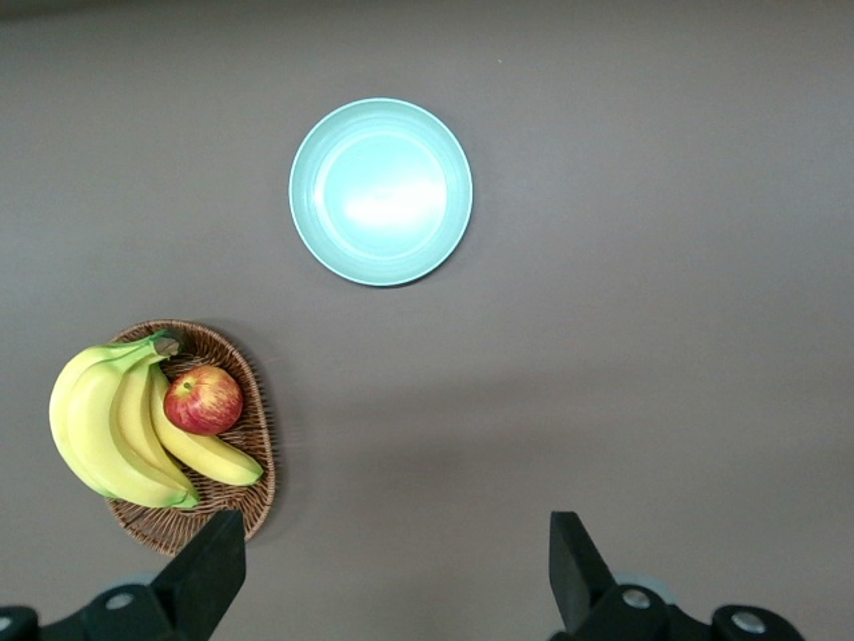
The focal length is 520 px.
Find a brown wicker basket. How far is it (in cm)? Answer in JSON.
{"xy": [162, 528], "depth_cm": 60.0}
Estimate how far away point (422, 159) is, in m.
0.568
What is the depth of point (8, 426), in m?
0.619
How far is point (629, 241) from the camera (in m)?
0.575
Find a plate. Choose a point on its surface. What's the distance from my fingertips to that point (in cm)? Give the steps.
Where the fingertips would meet: pixel (398, 522), depth ≈ 16.4 cm
Plate: pixel (380, 174), depth ≈ 57.1 cm
Ahead = object depth - fingertip depth = 57.1 - 16.4 = 40.7 cm
Right of the fingertips ≈ -4.5 cm
Down from the fingertips ≈ -23.0 cm
Straight-line distance = √(ahead² + right² + down²) = √(40.7² + (-4.5)² + (-23.0)²) = 47.0 cm
